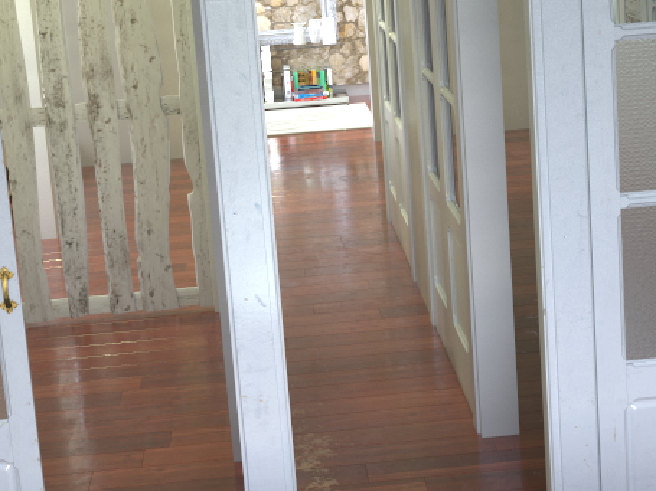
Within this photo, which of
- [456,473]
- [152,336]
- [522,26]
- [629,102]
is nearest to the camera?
[629,102]

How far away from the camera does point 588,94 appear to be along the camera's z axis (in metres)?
3.16

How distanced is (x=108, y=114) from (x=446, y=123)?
181 cm

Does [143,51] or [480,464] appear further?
[143,51]

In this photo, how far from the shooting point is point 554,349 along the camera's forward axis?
11.0 feet

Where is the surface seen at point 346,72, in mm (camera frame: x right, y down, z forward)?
(172, -1577, 11564)

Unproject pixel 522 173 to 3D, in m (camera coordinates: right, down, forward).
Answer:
(1.28, -0.47, 8.39)

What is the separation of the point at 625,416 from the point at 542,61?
0.97 m

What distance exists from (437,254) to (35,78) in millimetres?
3051

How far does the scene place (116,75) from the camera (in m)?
9.42

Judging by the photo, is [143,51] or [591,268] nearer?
[591,268]

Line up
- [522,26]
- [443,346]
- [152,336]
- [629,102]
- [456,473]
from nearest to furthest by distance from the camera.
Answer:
1. [629,102]
2. [456,473]
3. [443,346]
4. [152,336]
5. [522,26]

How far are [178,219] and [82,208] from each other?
185 cm

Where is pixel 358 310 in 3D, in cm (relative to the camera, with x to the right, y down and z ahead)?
(14, 30, 610)

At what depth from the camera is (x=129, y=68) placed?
5.91 m

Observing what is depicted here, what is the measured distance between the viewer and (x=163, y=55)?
9394mm

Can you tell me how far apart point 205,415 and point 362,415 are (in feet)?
2.03

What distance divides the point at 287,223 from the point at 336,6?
4279 millimetres

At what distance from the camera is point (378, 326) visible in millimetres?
5871

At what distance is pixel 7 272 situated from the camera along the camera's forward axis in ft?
10.5

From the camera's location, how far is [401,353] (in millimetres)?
5534

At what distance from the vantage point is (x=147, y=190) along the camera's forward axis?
608 cm

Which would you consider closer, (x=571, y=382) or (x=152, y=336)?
(x=571, y=382)
